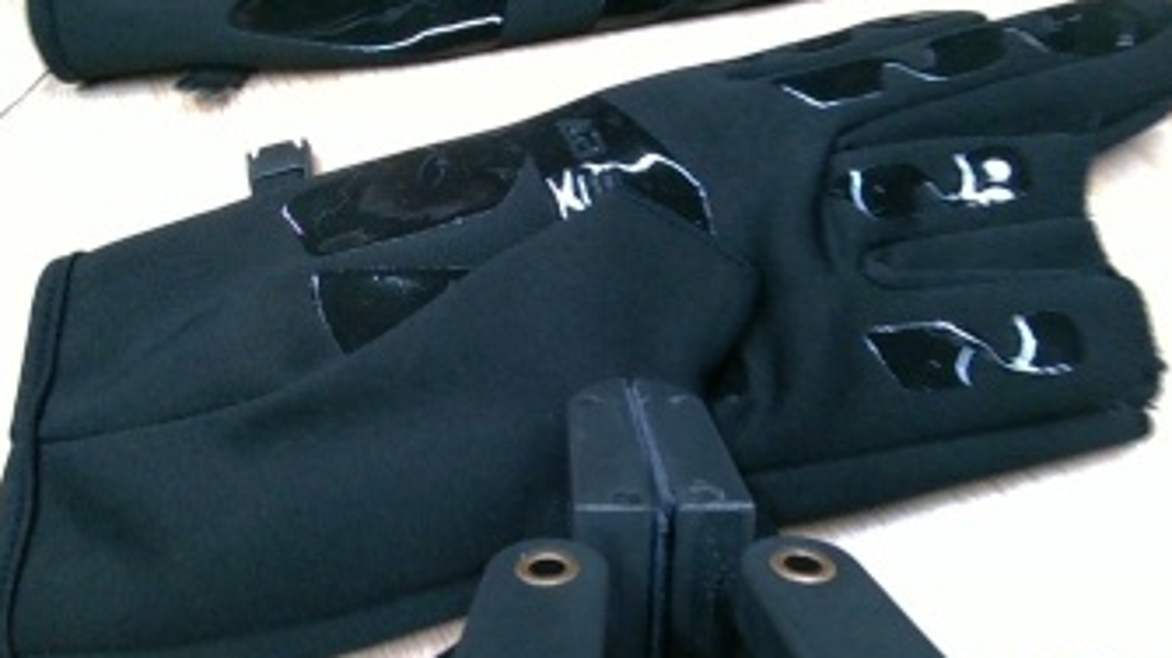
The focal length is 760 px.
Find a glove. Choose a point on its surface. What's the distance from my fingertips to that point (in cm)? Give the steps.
Where the fingertips would meet: pixel (625, 446), depth: about 11.2 cm
Glove: pixel (313, 309), depth: about 11.9 cm
Ahead = object depth - fingertip depth = 11.9 - 11.2 = 0.7 cm
Right of the fingertips: about -4.8 cm
Down from the fingertips: about -2.1 cm
Straight-line distance = sqrt(ahead^2 + right^2 + down^2) = sqrt(0.7^2 + (-4.8)^2 + (-2.1)^2) = 5.3 cm
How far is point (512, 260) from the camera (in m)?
0.116
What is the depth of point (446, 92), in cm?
17.6
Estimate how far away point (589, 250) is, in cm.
11.6
